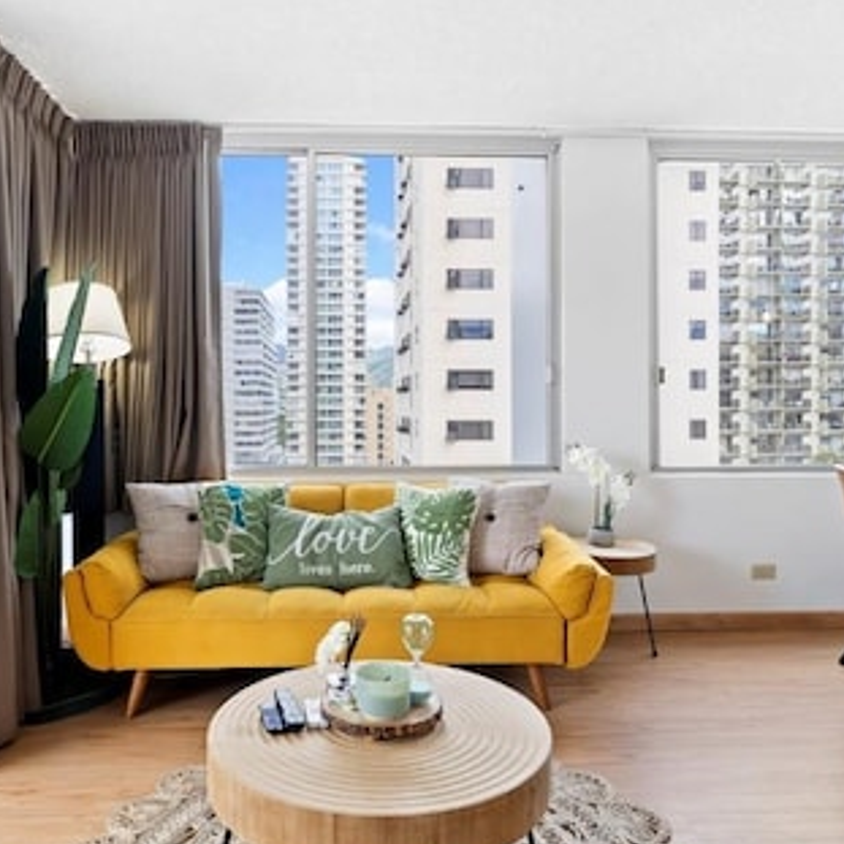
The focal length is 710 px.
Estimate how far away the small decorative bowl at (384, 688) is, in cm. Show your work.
Opposite edges: (349, 690), (410, 690)
Actual span ≈ 14.5 cm
Span in the image = 410 − 349 = 61 px
Distance from the camera = focal length × actual span / span in the image = 710 × 14.5 / 61 = 168.8 cm
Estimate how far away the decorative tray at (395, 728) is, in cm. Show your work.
Opposite edges: (325, 722), (443, 715)
Actual span ≈ 28.1 cm
Span in the image = √((443 − 325)² + (722 − 715)²) = 118 px
Distance from the camera = focal length × actual span / span in the image = 710 × 28.1 / 118 = 169.1 cm
